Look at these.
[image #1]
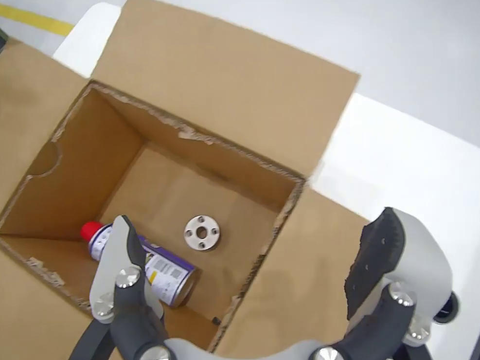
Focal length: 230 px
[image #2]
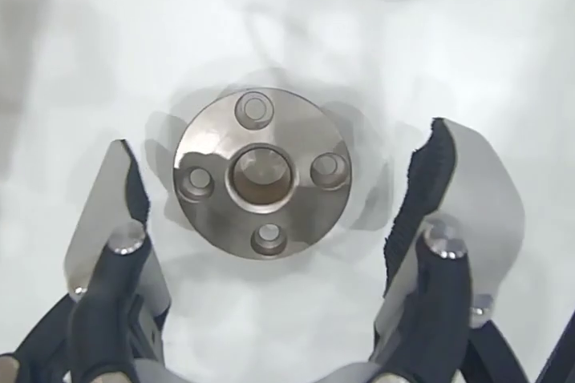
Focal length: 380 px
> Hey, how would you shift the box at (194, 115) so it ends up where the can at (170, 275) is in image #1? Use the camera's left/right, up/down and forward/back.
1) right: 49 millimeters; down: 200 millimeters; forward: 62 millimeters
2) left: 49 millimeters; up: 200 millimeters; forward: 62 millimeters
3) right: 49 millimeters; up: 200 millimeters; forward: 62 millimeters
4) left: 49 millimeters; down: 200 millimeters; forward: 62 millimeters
4
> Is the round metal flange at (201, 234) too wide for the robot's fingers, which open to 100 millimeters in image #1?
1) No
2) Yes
1
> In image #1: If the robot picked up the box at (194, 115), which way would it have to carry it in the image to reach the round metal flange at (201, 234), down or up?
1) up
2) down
2
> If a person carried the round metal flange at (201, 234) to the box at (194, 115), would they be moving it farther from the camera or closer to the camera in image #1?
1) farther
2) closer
2
